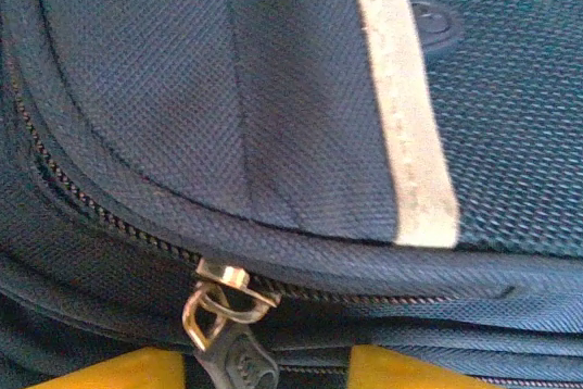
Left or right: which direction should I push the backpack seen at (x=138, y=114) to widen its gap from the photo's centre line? left
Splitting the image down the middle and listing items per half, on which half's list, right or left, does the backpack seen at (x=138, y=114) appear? left
